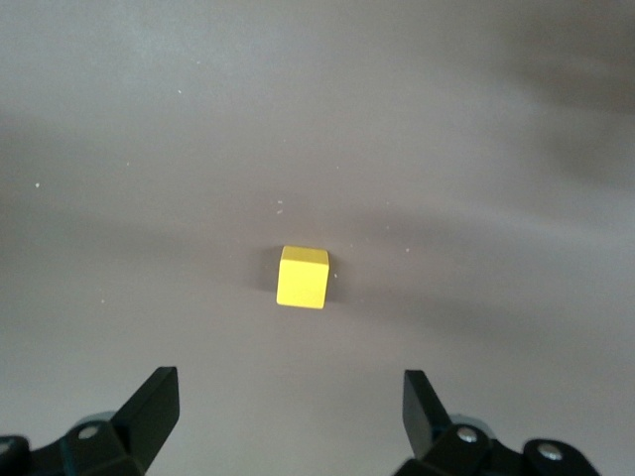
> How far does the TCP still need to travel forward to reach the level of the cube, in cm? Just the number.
22.7
